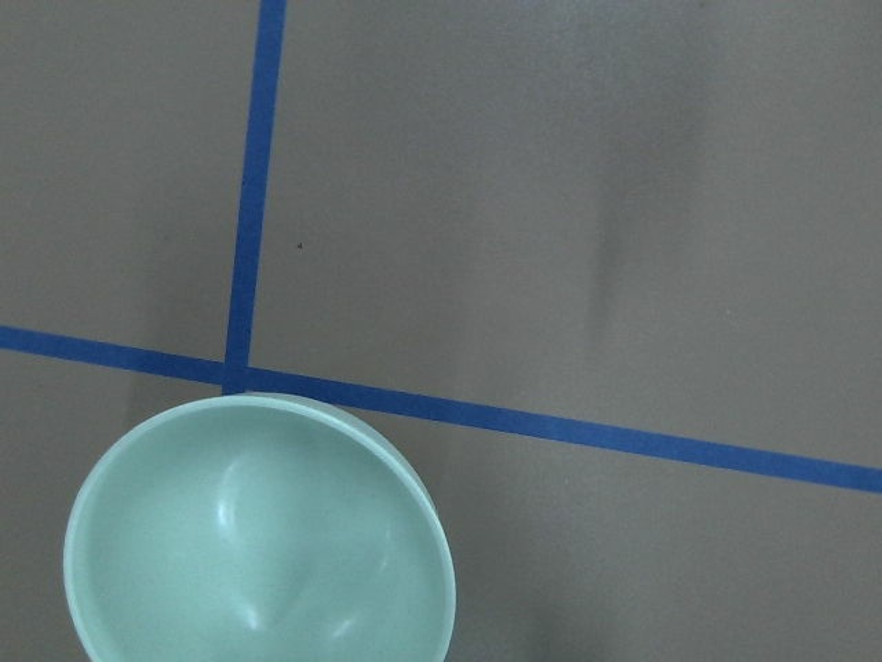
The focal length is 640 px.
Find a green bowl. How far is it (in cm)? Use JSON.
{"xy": [250, 527], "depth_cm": 26.1}
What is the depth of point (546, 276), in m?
0.247
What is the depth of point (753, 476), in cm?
25.4
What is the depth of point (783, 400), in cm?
24.8
